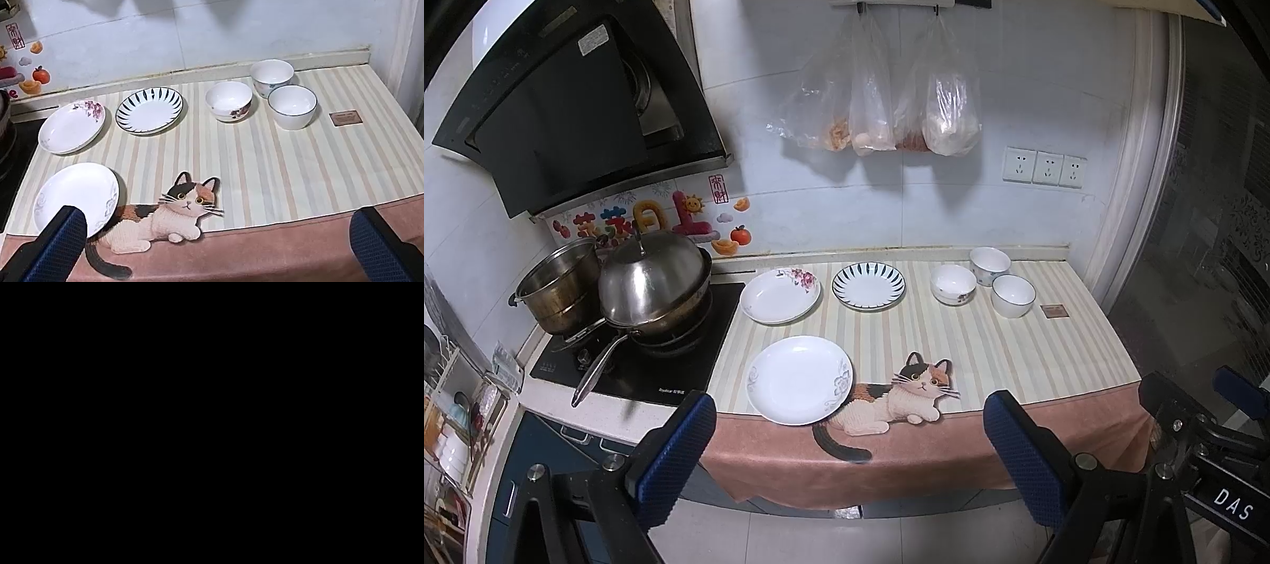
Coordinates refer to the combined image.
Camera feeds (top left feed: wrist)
### hey which is further back, the plain bowl located at 292,105 or the white plate located at 77,197
Answer in a sentence.
The more distant is the plain bowl.

### What's the straight distance from the flowered plate located at 71,126 over to the plain bowl located at 292,105? Answer in a sentence.
It comes to 587mm.

### I'd like the distance from the camera to the blue-striped plate located at 149,109. Tell me briefly.
813mm.

### I need the width of the blue-striped plate located at 149,109. Answer in a sentence.
I'd estimate 183mm.

